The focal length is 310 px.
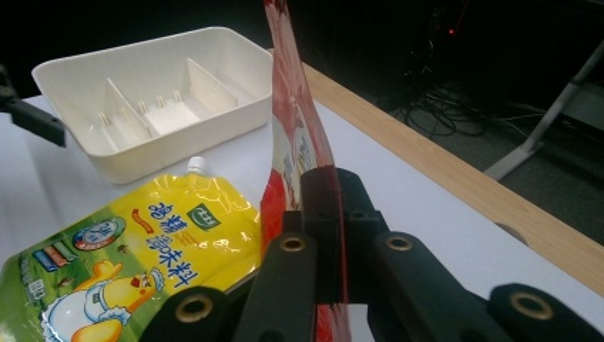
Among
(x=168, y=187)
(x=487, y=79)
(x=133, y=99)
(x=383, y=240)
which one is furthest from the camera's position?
(x=487, y=79)

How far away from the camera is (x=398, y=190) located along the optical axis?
0.357 metres

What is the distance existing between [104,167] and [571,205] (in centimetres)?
159.5

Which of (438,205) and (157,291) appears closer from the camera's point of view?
(157,291)

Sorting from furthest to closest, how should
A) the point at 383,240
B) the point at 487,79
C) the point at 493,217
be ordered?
1. the point at 487,79
2. the point at 493,217
3. the point at 383,240

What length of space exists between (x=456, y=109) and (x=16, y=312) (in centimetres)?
189.4

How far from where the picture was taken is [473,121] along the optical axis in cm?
163.5

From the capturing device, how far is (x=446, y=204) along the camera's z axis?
0.346 meters

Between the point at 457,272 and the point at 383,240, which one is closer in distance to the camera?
the point at 383,240

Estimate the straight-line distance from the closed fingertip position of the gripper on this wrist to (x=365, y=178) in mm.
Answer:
263

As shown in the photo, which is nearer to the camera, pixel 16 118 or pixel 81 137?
pixel 16 118

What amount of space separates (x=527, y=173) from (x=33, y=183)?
1645 mm

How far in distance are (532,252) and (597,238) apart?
120.2 centimetres

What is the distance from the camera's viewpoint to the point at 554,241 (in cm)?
33.9

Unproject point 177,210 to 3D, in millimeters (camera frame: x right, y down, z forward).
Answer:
(-119, 37, 299)

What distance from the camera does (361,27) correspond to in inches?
60.59

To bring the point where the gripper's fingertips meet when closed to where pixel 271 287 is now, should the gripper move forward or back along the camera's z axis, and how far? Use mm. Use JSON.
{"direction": "back", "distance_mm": 54}

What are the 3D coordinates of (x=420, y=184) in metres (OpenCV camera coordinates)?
(0.142, 0.015, 0.365)

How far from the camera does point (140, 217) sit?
29.0cm

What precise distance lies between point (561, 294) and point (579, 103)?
1.366 meters

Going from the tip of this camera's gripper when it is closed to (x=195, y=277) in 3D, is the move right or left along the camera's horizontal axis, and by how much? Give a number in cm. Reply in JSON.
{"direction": "left", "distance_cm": 9.4}

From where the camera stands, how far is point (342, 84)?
1.675 meters

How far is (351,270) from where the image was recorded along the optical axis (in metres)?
0.080

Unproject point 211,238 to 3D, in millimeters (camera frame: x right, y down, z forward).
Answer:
(-80, 60, 279)

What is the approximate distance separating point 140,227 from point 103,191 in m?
0.085

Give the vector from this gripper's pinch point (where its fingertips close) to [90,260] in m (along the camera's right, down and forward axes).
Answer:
(-0.180, 0.063, 0.137)

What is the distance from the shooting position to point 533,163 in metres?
1.407
